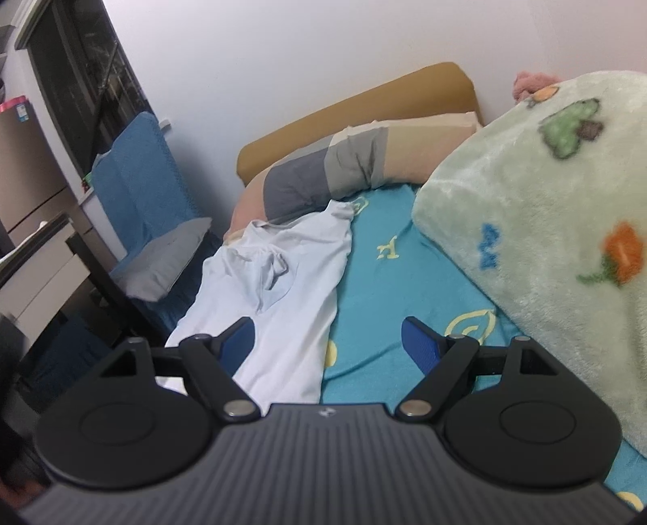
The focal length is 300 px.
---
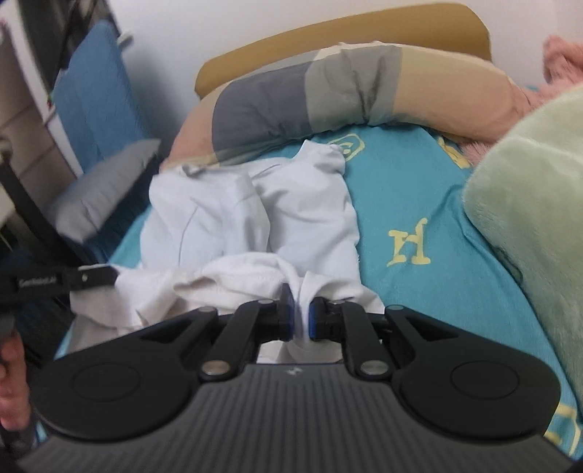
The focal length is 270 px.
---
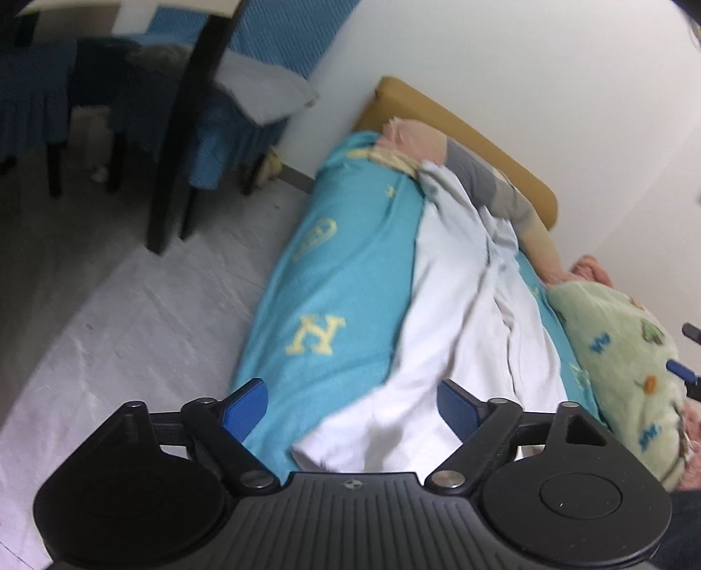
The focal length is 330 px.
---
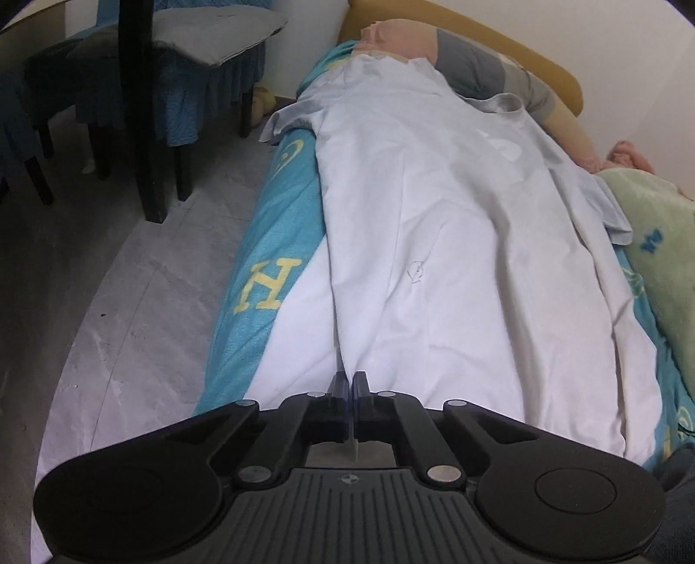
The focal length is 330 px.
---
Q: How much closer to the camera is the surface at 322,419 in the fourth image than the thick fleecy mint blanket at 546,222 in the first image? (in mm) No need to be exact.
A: 110
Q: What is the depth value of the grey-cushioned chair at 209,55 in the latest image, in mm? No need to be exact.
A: 430
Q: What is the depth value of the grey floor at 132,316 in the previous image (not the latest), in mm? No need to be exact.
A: 617
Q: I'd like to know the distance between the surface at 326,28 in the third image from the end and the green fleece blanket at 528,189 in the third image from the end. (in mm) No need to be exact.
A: 655
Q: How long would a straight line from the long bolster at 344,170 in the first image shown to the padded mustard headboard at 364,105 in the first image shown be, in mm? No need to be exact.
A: 361
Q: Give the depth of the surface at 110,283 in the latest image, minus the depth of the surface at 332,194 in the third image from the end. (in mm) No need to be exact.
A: 355
